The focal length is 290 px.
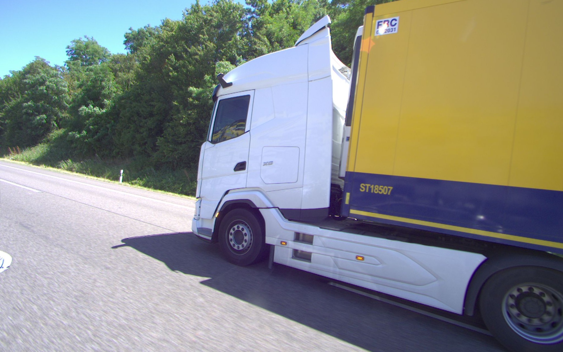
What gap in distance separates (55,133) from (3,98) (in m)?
23.0

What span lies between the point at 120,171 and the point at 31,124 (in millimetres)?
27081

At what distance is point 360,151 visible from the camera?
13.3 ft

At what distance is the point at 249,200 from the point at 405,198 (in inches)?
100

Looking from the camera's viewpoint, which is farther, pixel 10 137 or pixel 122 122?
pixel 10 137

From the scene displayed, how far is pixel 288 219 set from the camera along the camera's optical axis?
458 centimetres

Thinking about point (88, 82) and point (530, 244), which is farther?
point (88, 82)

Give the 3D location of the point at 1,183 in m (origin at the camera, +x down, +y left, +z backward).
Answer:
(0.00, 12.29, -12.63)

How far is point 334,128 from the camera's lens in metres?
4.29

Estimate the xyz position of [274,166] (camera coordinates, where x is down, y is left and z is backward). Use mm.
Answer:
(-280, 137, -4773)

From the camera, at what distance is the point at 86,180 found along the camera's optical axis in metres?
22.1

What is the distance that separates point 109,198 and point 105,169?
17877mm

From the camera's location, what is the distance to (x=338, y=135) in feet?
13.9

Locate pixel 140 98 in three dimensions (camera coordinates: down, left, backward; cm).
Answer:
(-848, 1461, -2967)

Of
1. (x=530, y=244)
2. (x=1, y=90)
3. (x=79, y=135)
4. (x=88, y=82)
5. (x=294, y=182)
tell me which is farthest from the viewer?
(x=1, y=90)

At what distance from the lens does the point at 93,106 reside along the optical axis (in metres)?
32.9

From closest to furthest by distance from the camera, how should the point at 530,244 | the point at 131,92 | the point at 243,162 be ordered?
the point at 530,244 < the point at 243,162 < the point at 131,92

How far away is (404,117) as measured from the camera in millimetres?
3966

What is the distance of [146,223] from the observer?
26.2 feet

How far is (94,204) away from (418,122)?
10.8 m

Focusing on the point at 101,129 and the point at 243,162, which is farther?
the point at 101,129

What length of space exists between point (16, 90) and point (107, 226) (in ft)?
216

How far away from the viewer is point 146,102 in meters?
28.3
